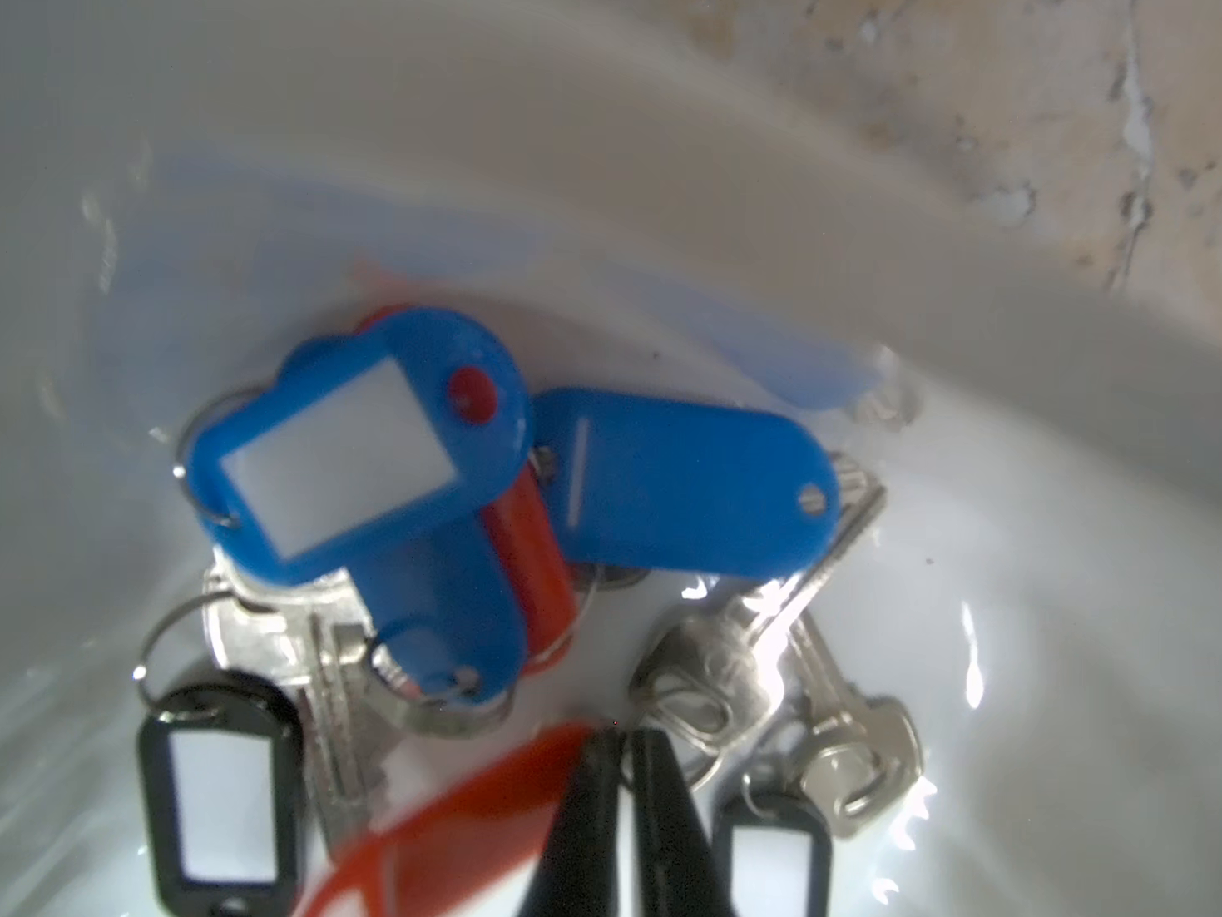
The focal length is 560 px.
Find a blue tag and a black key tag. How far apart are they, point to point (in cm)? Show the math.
Blue tag: pixel (706, 465), depth ≈ 7.8 cm
Black key tag: pixel (219, 736), depth ≈ 8.1 cm
Offset in the image plane ≈ 8.0 cm
Depth offset = 8.1 - 7.8 = 0.3 cm
Straight-line distance = √(offset in the image plane² + depth offset²) = √(8.0² + 0.3²) = 8.0 cm
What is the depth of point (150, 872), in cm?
8.8
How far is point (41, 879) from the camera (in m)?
0.09
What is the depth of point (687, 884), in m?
0.06
